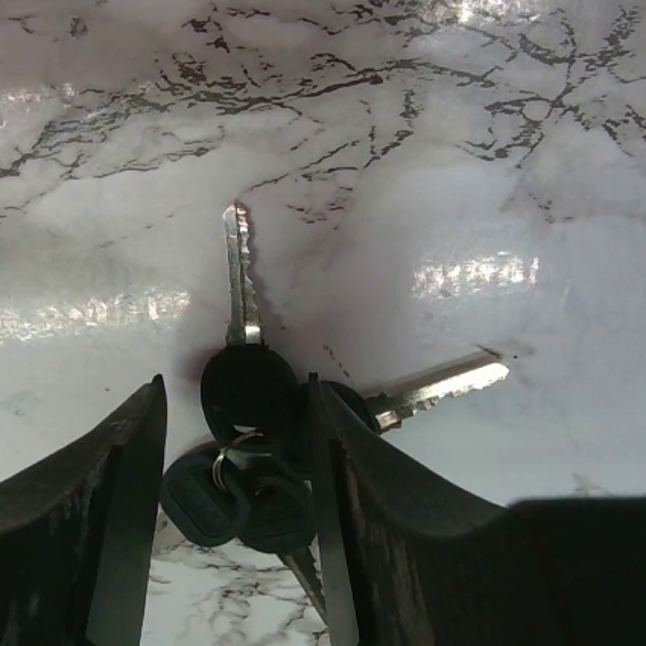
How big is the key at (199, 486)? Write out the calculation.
Real size ≈ 2.8 cm
Endpoints: (184, 455), (227, 542)
Apparent size = √((227 − 184)² + (542 − 455)²) = 97 px
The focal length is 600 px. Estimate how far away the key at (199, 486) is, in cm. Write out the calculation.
Depth = focal length × real size / apparent size = 600 × 2.8 / 97 = 17.3 cm
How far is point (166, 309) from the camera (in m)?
0.15
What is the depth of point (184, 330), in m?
0.16
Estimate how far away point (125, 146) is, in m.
0.14
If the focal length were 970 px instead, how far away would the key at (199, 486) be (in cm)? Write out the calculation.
Depth = focal length × real size / apparent size = 970 × 2.8 / 97 = 28.0 cm
